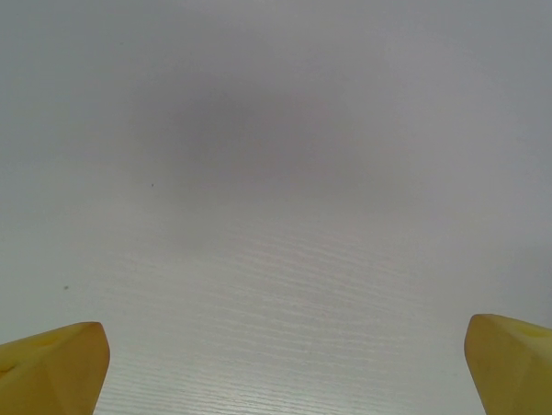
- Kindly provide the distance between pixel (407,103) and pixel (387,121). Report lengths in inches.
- Just about 0.7 inches.
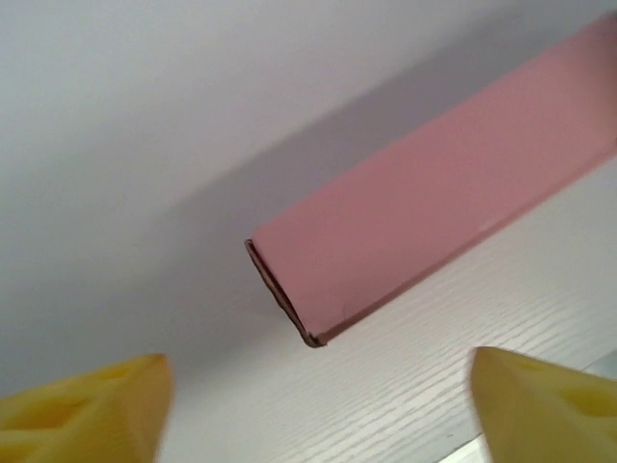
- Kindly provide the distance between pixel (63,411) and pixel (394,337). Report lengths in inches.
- Just about 6.8 inches.
